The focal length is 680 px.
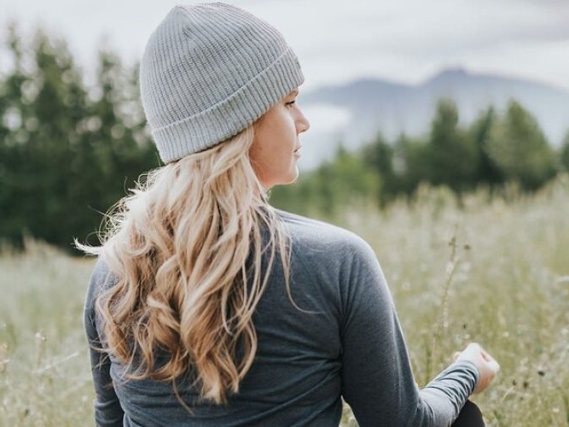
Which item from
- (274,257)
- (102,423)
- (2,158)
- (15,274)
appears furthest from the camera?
(2,158)

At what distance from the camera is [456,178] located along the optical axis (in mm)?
55301

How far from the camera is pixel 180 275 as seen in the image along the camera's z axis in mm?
1473

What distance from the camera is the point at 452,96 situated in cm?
5421

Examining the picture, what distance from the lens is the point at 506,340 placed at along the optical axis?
2.94 metres

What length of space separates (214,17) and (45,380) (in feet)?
5.61

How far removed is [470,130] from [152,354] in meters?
57.4

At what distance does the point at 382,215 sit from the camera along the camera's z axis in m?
9.28

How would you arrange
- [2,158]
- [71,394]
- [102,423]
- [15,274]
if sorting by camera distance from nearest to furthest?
[102,423], [71,394], [15,274], [2,158]

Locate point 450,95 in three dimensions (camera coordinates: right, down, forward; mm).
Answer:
(13130, -9326, 54022)

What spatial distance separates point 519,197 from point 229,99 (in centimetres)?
873

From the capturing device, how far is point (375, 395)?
4.83 ft

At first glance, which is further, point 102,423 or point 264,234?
point 102,423

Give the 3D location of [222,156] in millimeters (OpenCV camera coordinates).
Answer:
(-135, -123, 1485)

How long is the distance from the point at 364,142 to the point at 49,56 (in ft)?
116

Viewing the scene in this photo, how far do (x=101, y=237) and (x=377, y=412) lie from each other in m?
0.91

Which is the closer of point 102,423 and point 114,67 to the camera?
point 102,423

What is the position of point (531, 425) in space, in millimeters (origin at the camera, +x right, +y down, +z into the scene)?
(828, 712, 2298)

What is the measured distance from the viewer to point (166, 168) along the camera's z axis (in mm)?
1580

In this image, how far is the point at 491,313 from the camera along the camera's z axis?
3.13 meters

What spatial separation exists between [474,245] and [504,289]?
3.41ft

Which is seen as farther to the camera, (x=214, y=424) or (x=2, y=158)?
(x=2, y=158)

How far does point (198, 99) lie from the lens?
158 centimetres
